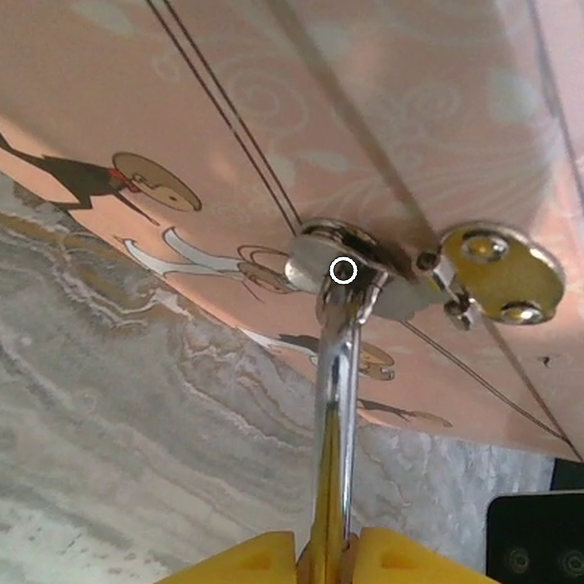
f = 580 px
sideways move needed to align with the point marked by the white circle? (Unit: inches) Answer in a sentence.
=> Seen from the wrist camera, the point marked by the white circle is offset from the fingertips by 0.1 inches right.
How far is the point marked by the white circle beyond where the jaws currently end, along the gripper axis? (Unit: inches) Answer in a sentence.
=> The gripper's remaining advance to be level with the point marked by the white circle is 0.3 inches.
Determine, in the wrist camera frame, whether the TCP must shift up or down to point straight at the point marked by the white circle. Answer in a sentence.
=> In image space, the end effector points at the point marked by the white circle after moving up.
